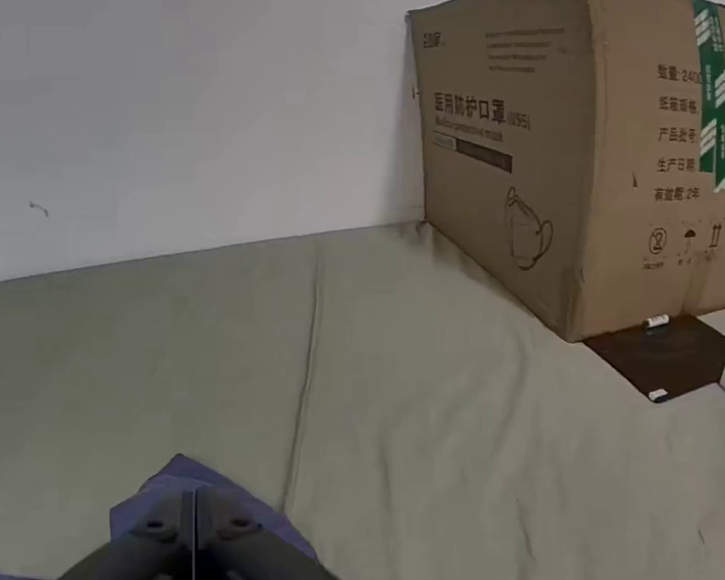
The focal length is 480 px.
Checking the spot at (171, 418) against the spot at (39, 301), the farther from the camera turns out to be the spot at (39, 301).
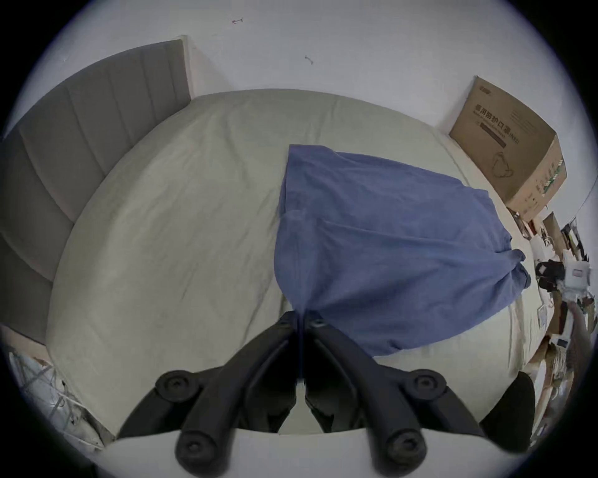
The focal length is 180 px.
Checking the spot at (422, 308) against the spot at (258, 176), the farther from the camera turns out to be the spot at (258, 176).
